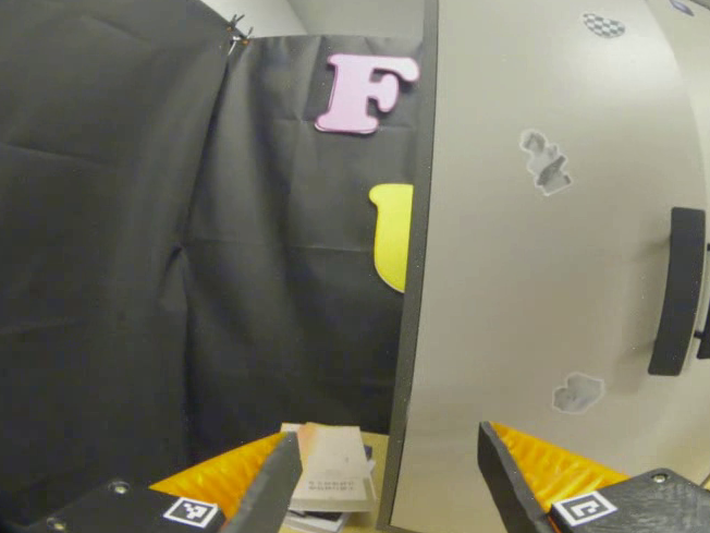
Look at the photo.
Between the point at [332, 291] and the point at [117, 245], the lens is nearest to the point at [117, 245].
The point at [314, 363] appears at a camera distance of 90.5 centimeters.
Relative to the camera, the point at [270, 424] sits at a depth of 90.9 centimeters.
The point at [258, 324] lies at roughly 92.0 centimeters from the camera.
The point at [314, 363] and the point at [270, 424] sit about 27.0 centimeters from each other.
